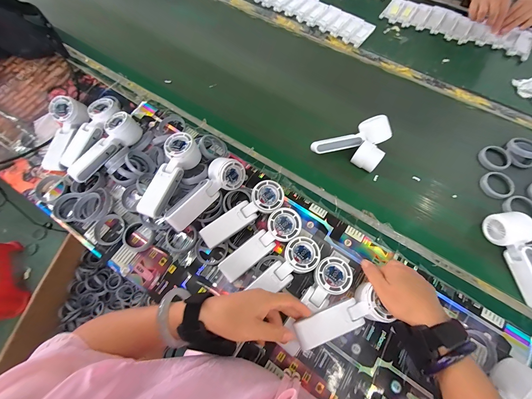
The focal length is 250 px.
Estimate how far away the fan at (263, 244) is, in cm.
43.3
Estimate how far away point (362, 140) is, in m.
0.497
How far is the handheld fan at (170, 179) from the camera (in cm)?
46.3
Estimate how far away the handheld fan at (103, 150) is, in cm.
53.0
